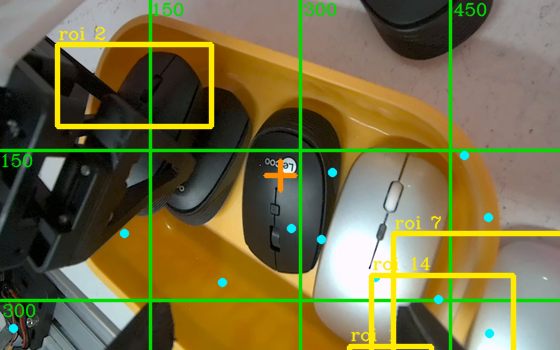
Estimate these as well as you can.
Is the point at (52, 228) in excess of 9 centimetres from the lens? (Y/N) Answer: Y
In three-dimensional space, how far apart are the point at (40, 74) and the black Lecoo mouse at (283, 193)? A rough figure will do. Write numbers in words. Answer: thirteen centimetres
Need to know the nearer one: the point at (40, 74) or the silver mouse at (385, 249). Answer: the point at (40, 74)
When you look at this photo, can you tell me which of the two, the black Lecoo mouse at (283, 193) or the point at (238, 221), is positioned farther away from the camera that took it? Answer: the point at (238, 221)
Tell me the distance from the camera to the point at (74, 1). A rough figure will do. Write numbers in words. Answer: thirteen centimetres
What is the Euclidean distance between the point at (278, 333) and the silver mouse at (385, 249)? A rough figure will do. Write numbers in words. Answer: nine centimetres
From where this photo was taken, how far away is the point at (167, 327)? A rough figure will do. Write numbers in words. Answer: ten centimetres
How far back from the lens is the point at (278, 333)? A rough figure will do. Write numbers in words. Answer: twenty-two centimetres
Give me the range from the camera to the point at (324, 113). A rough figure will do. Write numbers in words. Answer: twenty-two centimetres
